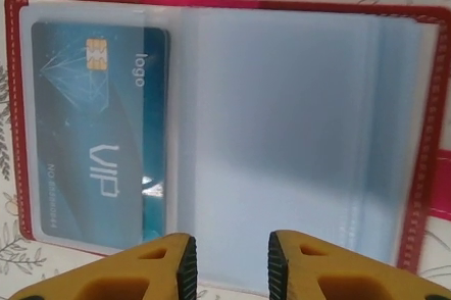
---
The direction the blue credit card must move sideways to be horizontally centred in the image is right.
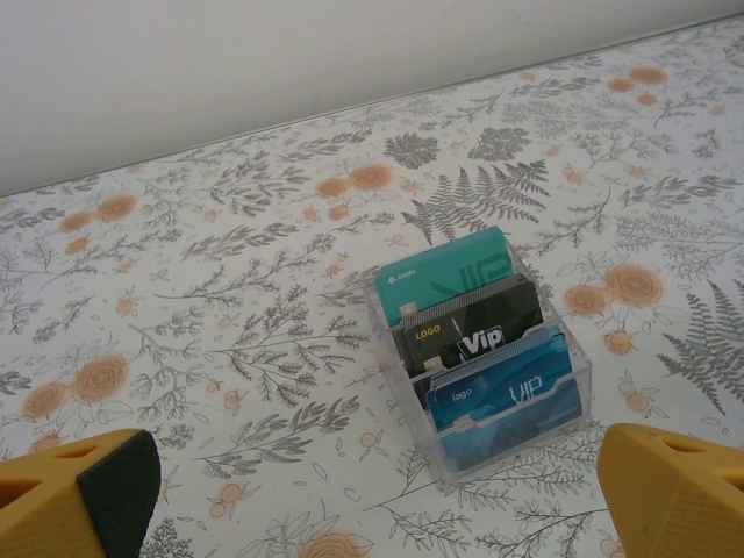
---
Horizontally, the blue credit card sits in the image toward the right.
